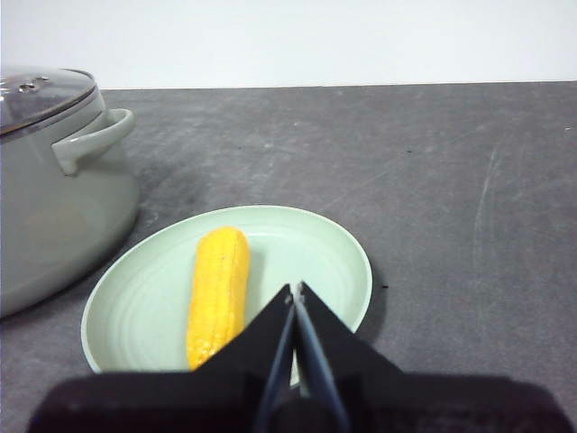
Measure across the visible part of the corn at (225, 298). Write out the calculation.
Physical size ≈ 3.5 cm
Edge pixels: (192, 295), (244, 301)
Size in pixels = √((244 - 192)² + (301 - 295)²) = 52 px
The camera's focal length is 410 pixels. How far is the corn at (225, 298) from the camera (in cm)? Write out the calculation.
Depth = focal length · physical size / size in pixels = 410 · 3.5 / 52 = 27.6 cm
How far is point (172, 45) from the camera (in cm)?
81.6
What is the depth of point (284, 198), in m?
0.440
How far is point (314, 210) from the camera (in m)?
0.413
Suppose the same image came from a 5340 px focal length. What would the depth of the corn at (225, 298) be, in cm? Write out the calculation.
Depth = focal length · physical size / size in pixels = 5340 · 3.5 / 52 = 359.4 cm
